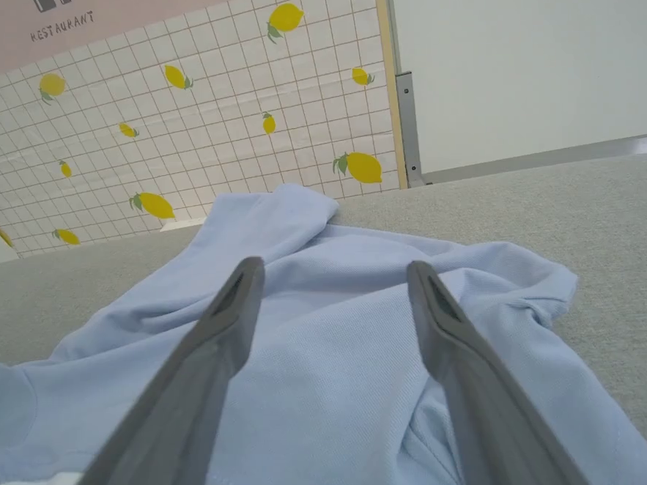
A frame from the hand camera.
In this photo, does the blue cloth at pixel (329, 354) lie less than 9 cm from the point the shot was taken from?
no

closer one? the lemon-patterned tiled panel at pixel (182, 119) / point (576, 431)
Point (576, 431) is nearer the lens.

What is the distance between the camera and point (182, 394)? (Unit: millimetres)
It's 67 mm away.

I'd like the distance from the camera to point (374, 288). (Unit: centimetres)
I'd say 24.5 cm.

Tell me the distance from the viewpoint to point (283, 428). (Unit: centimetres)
Its depth is about 16.9 cm.

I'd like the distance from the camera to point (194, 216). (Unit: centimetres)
100.9 cm, roughly.

